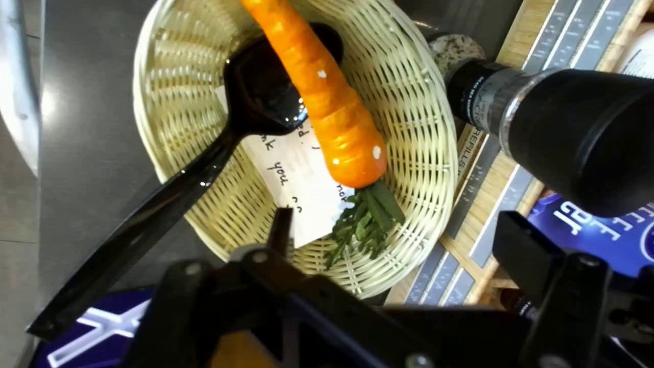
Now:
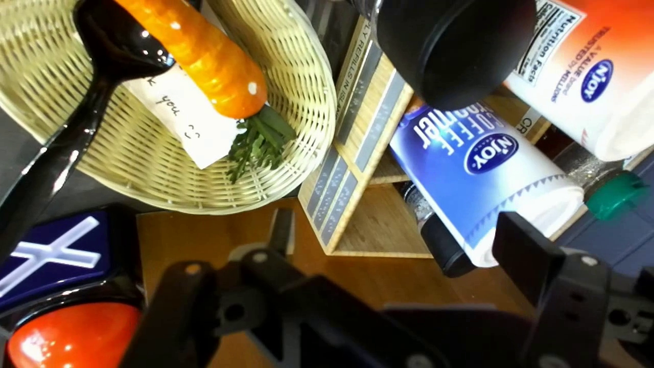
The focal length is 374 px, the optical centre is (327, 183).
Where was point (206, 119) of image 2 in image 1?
[311, 192]
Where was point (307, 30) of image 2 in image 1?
[441, 98]
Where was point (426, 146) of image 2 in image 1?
[576, 231]
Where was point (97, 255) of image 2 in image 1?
hidden
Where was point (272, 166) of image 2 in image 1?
[371, 255]
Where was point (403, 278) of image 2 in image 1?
out of view
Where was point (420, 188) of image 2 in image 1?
hidden
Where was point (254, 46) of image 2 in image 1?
[375, 120]
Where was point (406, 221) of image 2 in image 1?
hidden
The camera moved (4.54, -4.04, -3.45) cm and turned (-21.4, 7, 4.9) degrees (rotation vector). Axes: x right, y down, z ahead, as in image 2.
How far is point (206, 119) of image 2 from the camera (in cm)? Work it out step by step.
Same point in image 1: (311, 192)
Lens distortion: small
Without the rotation = (311, 192) rotated by (21.4, -7, -4.9) degrees = (256, 49)
Disparity in y = 49 − 119 = -70 px
Pixels from centre = 49 − 183 = -134 px
Depth = (focal length × move down − pixels from centre × move ahead) ÷ disparity = (374 × (-4.04) − (-134) × (-3.45)) ÷ (-70) = (-1510.96 − 462.3) ÷ (-70) = -1973.26 ÷ (-70) = 28.2 cm
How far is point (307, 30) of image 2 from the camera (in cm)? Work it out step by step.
Same point in image 1: (441, 98)
Lens distortion: small
Without the rotation = (441, 98) rotated by (21.4, -7, -4.9) degrees = (393, -75)
Disparity in y = -75 − 30 = -105 px
Pixels from centre = -75 − 183 = -258 px
Depth = (focal length × move down − pixels from centre × move ahead) ÷ disparity = (374 × (-4.04) − (-258) × (-3.45)) ÷ (-105) = (-1510.96 − 890.1) ÷ (-105) = -2401.06 ÷ (-105) = 22.9 cm
